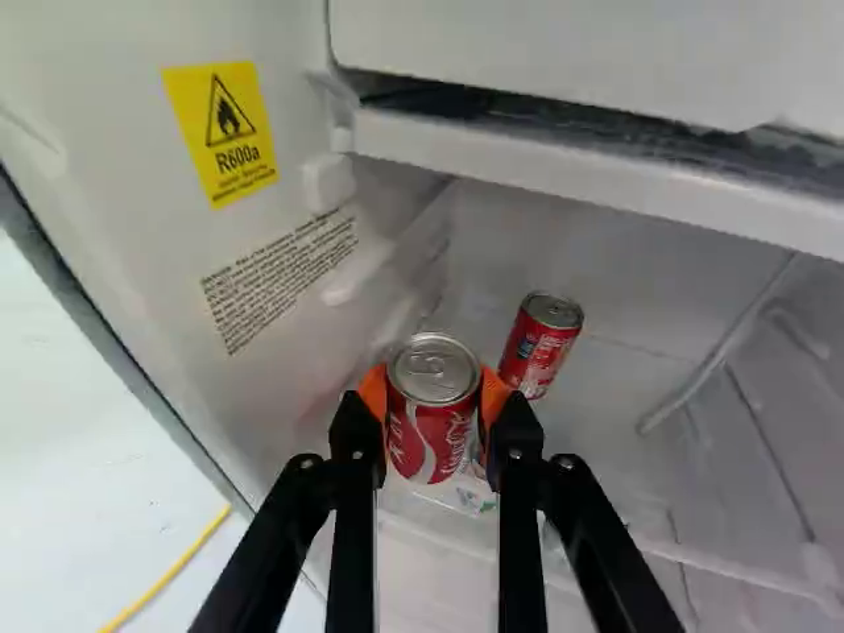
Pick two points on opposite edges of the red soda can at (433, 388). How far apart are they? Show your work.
True size ≈ 10.3 cm
Endpoints: (433, 332), (433, 483)
Size in pixels = 483 - 332 = 151 px
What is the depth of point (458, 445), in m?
0.20
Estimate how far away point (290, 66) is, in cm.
10.0
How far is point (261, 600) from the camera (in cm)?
8.6
